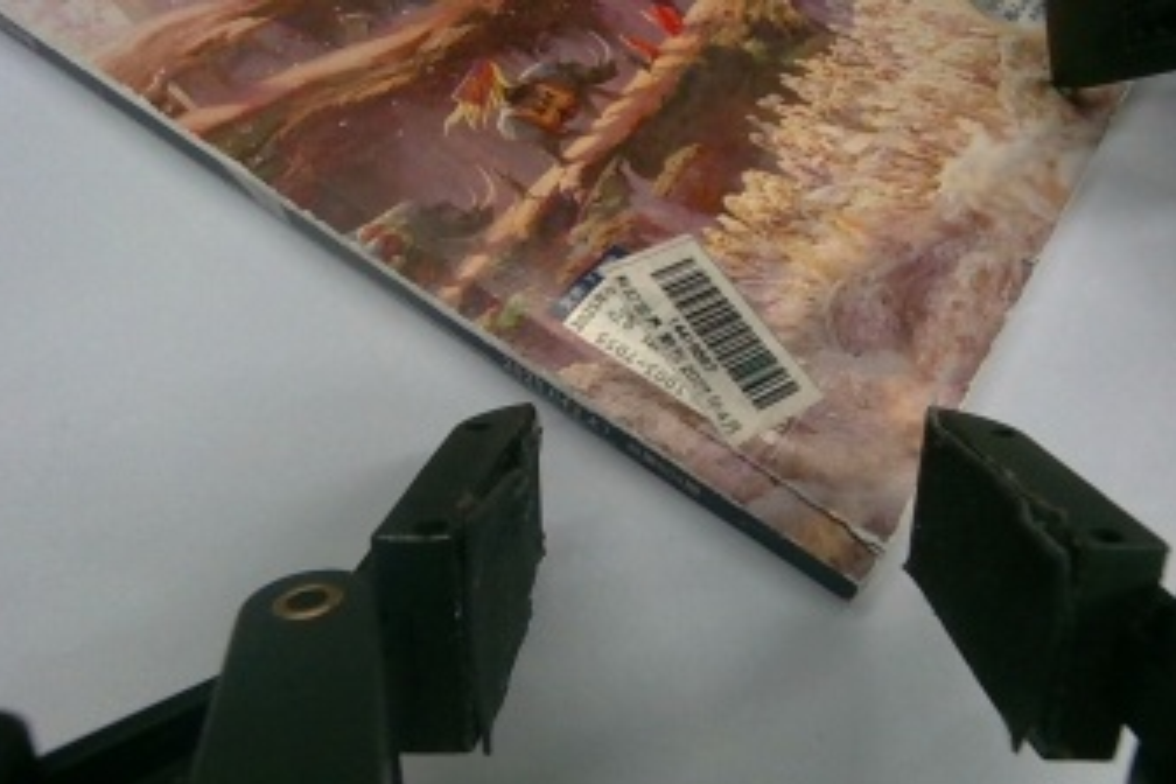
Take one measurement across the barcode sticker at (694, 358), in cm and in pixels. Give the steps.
Actual size ≈ 3.9 cm
Opposite edges: (613, 260), (758, 435)
Size in the image = sqrt((758 - 613)^2 + (435 - 260)^2) = 227 px
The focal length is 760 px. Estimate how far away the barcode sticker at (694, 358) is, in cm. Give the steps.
Depth = focal length * actual size / size in the image = 760 * 3.9 / 227 = 13.1 cm
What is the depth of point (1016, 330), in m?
0.144
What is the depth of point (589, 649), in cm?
10.5
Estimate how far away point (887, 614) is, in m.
0.114
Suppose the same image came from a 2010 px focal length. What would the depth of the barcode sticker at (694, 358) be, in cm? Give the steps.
Depth = focal length * actual size / size in the image = 2010 * 3.9 / 227 = 34.5 cm
